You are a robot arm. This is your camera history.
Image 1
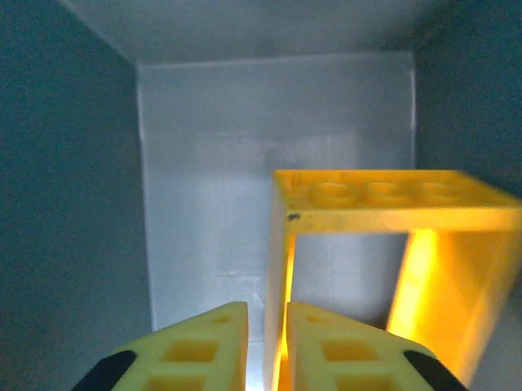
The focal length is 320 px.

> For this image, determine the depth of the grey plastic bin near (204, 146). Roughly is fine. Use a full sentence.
The grey plastic bin near (204, 146) appears at a camera distance of 15 centimeters.
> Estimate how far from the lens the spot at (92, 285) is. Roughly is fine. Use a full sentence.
Measured from the camera, the spot at (92, 285) is 11 centimeters away.
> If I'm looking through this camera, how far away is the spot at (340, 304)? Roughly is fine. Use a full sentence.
Along the camera's viewing axis, the spot at (340, 304) is 15 centimeters out.
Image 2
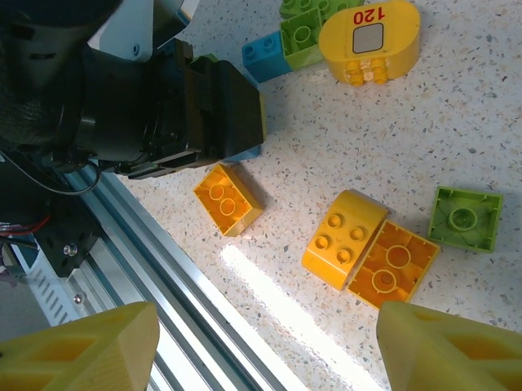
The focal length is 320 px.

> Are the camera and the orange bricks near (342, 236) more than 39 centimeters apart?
no
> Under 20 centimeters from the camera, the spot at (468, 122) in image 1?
yes
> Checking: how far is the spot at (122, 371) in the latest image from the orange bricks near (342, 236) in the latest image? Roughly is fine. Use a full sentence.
Measured in 3D, the distance from the spot at (122, 371) in the latest image to the orange bricks near (342, 236) in the latest image is 16 centimeters.
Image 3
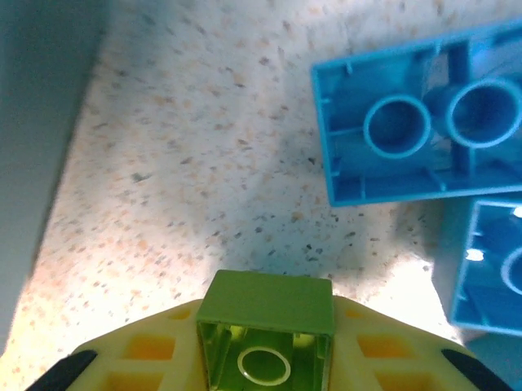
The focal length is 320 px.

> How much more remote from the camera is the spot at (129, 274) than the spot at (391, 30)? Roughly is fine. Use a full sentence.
Along the optical axis, the spot at (129, 274) is offset behind the spot at (391, 30) by 5 centimeters.
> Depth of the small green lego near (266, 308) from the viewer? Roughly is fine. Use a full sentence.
The scene depth at the small green lego near (266, 308) is 8 centimeters.
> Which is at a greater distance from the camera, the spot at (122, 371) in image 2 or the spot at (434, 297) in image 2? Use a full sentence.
Of the spot at (122, 371) in image 2 and the spot at (434, 297) in image 2, the camera is farther from the spot at (434, 297) in image 2.
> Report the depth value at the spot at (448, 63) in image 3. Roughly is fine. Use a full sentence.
Seen from the camera, the spot at (448, 63) in image 3 lies at a depth of 7 centimeters.
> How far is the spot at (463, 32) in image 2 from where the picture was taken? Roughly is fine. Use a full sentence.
The distance from the camera to the spot at (463, 32) in image 2 is 21 centimeters.
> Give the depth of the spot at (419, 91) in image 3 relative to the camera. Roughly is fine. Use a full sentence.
In camera coordinates, the spot at (419, 91) in image 3 has a depth of 7 centimeters.
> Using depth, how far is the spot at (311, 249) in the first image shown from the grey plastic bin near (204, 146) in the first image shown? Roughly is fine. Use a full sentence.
The estimated distance from the grey plastic bin near (204, 146) in the first image shown to the spot at (311, 249) in the first image shown is 7 centimeters.
